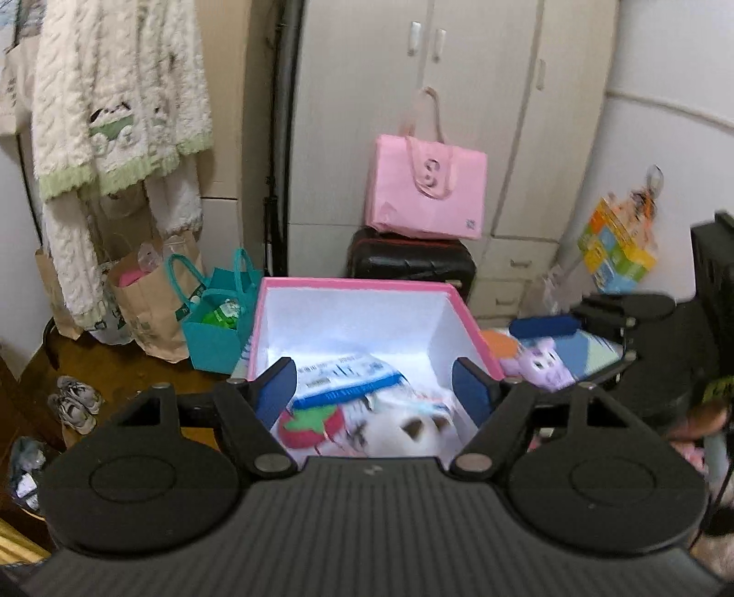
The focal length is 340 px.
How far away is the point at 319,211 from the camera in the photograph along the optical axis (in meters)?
1.007

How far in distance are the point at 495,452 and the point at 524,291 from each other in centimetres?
140.5

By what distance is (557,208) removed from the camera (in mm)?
1119

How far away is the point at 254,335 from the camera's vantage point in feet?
0.874

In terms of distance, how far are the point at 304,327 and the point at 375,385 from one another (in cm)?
10.4

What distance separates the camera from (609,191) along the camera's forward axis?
0.940m

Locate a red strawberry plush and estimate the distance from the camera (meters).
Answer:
[312,425], 0.281 meters

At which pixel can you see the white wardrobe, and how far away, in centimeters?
(482, 92), 85.3 centimeters

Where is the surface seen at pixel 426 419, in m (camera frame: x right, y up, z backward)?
(0.046, -0.113, -0.266)

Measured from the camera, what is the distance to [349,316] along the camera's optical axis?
0.371m

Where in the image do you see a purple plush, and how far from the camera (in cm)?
[542,365], 38.6 cm

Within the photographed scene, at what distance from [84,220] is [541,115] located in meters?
1.297

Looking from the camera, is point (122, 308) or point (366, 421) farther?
point (122, 308)

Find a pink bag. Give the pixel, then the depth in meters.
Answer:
(427, 193), 0.893 meters

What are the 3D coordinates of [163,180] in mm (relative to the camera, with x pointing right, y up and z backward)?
(-620, 307, -855)

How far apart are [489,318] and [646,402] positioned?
1331 mm

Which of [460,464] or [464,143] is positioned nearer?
[460,464]

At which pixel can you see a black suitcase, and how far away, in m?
(413, 261), 0.906 m

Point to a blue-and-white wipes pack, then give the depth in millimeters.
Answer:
(344,381), 315 millimeters

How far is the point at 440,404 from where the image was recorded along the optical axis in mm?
315

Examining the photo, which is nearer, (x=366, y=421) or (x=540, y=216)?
(x=366, y=421)

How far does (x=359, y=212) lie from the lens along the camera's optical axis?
3.370ft

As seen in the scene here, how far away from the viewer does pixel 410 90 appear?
32.86 inches
